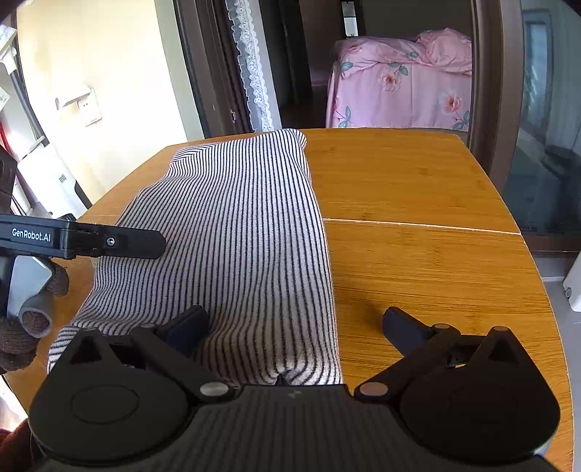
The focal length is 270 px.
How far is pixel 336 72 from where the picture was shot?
1.060 meters

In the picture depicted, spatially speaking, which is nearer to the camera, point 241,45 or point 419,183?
point 419,183

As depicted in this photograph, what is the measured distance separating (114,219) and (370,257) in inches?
13.57

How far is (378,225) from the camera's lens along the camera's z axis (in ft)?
0.770

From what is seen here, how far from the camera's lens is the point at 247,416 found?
0.048 meters

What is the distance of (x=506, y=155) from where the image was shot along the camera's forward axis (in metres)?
0.558

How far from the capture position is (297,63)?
2.658m

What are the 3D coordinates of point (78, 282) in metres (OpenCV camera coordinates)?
(-0.239, 0.040, 0.229)

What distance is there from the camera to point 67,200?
632 millimetres

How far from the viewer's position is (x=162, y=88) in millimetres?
567

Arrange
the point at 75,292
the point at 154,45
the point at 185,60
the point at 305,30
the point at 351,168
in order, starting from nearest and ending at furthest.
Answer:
the point at 75,292 < the point at 351,168 < the point at 154,45 < the point at 185,60 < the point at 305,30

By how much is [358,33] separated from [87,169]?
3396 millimetres

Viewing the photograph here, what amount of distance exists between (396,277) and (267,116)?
2.937ft

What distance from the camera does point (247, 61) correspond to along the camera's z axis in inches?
30.04

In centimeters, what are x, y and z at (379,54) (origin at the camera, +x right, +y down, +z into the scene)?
(37.2, -83.7, 92.6)

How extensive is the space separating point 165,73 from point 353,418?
0.769 metres

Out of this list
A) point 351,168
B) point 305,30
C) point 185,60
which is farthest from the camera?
point 305,30

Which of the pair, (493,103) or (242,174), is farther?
(493,103)

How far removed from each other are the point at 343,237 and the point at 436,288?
89 millimetres

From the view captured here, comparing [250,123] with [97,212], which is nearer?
[97,212]

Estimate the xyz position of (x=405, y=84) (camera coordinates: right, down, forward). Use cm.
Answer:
(50.0, -72.6, 98.7)

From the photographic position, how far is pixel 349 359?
14.2cm

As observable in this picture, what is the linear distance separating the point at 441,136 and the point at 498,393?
45.4 cm
